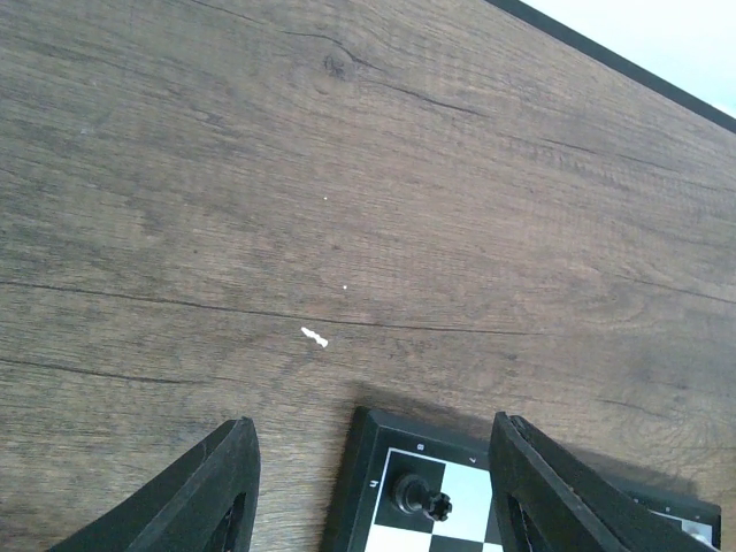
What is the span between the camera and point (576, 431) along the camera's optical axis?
11.06 inches

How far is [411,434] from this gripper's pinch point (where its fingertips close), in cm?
12.3

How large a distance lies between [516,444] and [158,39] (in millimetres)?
222

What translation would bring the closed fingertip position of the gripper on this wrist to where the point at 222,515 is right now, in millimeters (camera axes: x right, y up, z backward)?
(-26, -5, 20)

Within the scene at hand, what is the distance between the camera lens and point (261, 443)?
0.20 meters

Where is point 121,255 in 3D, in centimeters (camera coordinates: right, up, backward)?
(-10.3, 1.0, -18.3)

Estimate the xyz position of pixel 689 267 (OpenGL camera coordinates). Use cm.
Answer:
(25.8, 1.0, -36.4)

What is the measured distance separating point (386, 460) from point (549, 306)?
149 mm

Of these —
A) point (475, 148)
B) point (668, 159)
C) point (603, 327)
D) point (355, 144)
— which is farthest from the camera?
point (668, 159)

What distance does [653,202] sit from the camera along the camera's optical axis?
354mm

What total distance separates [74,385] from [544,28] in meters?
0.37

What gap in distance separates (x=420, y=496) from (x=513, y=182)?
0.20m

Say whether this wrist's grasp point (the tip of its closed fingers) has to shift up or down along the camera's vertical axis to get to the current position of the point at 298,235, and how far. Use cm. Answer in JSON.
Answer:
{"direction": "up", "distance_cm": 5.6}

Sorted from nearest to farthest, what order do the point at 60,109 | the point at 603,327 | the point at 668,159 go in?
1. the point at 60,109
2. the point at 603,327
3. the point at 668,159

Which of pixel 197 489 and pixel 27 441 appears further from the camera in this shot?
pixel 27 441

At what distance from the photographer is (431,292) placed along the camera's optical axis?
9.75 inches

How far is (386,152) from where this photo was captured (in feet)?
0.81

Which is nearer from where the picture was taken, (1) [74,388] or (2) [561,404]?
(1) [74,388]

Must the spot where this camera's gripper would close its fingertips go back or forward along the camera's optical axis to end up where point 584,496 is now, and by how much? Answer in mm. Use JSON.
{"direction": "back", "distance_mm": 36}

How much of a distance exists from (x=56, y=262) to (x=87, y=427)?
0.06 meters

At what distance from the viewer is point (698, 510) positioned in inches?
11.68

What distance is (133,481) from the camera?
0.567 feet

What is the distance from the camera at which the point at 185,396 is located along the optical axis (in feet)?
0.61

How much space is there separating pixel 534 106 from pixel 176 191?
0.24 meters

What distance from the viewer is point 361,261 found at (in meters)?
0.23

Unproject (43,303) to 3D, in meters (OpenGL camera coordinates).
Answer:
(-0.125, -0.009, -0.169)

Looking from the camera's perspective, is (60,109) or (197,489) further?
(60,109)
